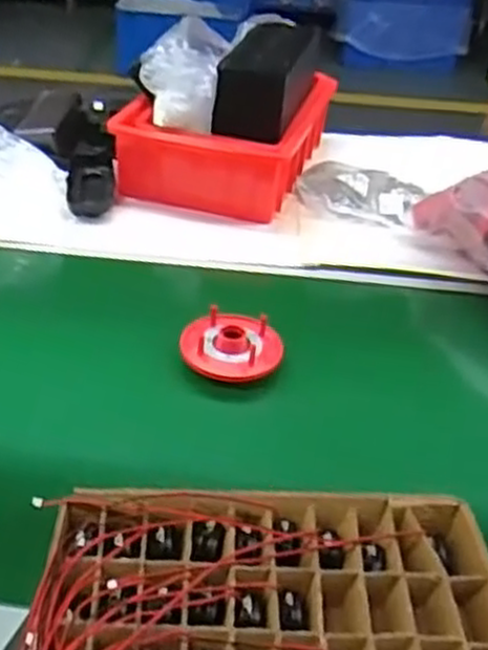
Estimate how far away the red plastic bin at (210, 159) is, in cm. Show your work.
Opposite edges: (106, 126), (333, 97)
True size ≈ 27.5 cm
Size in the image = √((333 - 106)² + (126 - 97)²) = 229 px
Focal length ≈ 790 px
Depth = focal length · true size / size in the image = 790 · 27.5 / 229 = 94.9 cm
